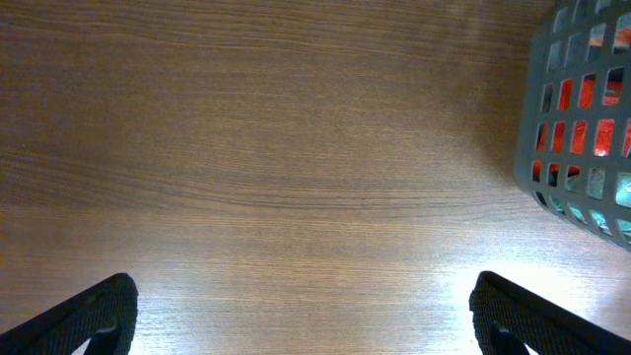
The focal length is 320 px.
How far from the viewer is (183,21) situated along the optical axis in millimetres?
317

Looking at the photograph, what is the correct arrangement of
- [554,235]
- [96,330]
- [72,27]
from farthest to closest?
1. [554,235]
2. [72,27]
3. [96,330]

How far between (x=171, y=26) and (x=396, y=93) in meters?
0.238

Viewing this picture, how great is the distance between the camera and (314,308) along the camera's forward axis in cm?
36.4

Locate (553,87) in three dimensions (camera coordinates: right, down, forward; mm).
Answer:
(221, -85, 296)

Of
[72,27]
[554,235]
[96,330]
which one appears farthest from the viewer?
[554,235]

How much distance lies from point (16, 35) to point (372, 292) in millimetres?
452

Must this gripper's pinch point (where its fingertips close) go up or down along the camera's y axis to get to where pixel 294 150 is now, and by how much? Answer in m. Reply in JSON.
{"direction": "up", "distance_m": 0.063}

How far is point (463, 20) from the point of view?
0.328 m

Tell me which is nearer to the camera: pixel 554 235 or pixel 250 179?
pixel 250 179

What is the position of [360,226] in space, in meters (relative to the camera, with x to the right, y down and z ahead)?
(0.048, 0.053, 0.353)

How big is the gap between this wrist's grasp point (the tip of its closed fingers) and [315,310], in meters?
0.293

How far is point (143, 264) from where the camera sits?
0.348 metres

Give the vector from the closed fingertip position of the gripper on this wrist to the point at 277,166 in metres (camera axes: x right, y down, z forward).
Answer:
(-0.040, -0.046, 0.245)

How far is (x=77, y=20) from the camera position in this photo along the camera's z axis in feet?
1.026

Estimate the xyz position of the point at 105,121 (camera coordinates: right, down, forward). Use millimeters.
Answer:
(-218, -58, 326)

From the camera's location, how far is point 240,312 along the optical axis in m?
0.361

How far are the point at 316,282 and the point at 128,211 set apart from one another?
21.8 cm

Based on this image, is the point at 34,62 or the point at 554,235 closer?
the point at 34,62

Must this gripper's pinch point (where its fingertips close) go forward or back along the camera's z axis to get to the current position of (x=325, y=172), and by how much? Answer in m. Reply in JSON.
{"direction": "forward", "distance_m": 0.248}

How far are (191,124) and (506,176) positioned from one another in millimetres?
344

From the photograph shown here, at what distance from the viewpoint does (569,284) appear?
0.374 m

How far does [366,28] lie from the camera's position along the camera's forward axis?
1.066 ft

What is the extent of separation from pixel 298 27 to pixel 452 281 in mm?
325

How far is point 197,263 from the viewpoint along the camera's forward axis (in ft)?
1.151

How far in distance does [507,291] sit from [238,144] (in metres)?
0.297

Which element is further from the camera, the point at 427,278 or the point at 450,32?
the point at 427,278
